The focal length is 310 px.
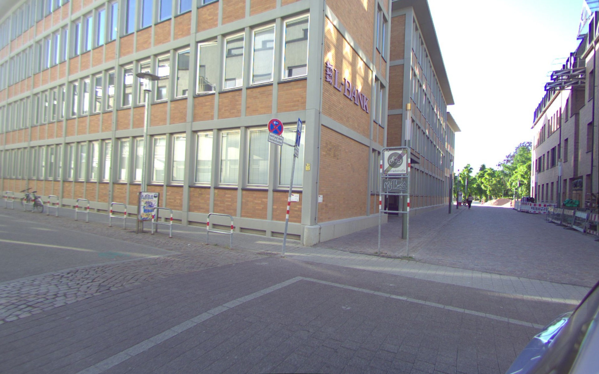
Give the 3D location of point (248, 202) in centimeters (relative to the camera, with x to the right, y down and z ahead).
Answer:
(-151, 58, 1003)

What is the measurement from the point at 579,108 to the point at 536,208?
10.3 meters

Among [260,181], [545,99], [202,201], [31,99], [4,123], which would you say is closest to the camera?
[260,181]

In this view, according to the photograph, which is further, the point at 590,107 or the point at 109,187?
the point at 590,107

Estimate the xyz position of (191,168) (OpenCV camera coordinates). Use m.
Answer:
(-3.85, -0.54, 11.43)

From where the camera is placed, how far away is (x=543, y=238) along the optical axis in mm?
11427

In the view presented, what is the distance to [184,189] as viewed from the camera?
37.7ft

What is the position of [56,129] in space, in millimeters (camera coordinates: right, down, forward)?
(-13530, -2948, 17526)

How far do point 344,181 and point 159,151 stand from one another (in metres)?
7.66

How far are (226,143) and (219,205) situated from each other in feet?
6.75

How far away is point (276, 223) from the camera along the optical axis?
369 inches

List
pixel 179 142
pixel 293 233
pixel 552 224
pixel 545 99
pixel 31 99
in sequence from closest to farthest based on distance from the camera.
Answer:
pixel 293 233 < pixel 179 142 < pixel 552 224 < pixel 31 99 < pixel 545 99

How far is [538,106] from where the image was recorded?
4658 cm

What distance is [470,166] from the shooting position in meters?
75.9

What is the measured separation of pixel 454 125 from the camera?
169ft

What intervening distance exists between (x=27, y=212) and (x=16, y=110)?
12.3 m

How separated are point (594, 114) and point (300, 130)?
2721 centimetres

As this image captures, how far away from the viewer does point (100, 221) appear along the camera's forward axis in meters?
11.9

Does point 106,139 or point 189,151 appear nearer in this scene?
point 189,151

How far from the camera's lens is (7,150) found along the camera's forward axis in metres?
22.5

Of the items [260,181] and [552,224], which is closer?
[260,181]

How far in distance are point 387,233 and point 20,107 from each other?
25.1 meters

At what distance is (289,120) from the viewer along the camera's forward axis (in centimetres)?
930
